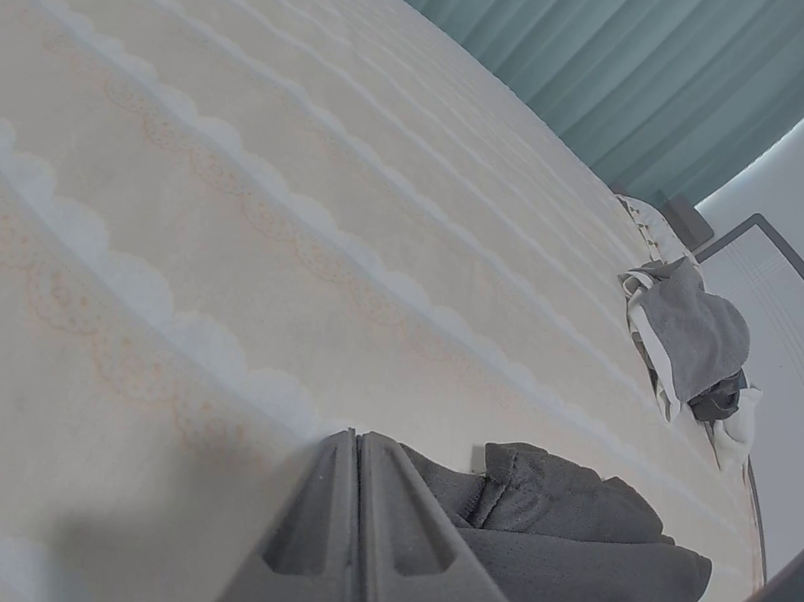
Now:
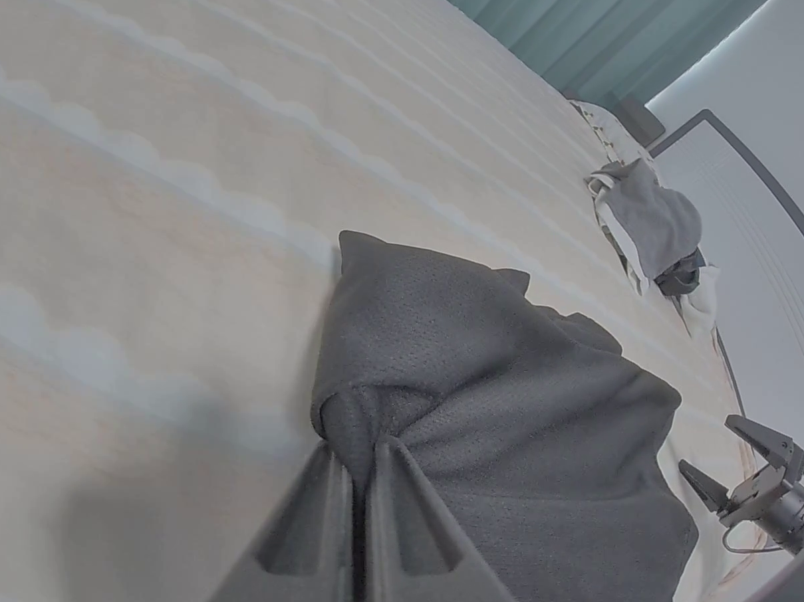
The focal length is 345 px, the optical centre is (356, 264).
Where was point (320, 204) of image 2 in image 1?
[184, 240]
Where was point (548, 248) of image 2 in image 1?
[552, 355]
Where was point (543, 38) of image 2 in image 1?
[595, 129]
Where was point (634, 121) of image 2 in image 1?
[682, 222]
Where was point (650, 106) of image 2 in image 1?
[699, 208]
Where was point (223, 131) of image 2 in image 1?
[108, 136]
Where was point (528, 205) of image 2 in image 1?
[535, 296]
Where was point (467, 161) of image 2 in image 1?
[458, 229]
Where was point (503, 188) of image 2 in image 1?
[503, 270]
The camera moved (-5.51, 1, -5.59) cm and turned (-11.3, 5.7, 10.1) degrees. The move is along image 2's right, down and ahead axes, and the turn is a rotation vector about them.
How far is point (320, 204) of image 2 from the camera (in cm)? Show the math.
In image 1: (184, 240)
Lens distortion: too large to triangulate
Depth ≈ 15.8 cm
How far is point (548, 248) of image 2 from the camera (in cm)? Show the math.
In image 1: (552, 355)
Lens distortion: too large to triangulate
Depth ≈ 27.7 cm
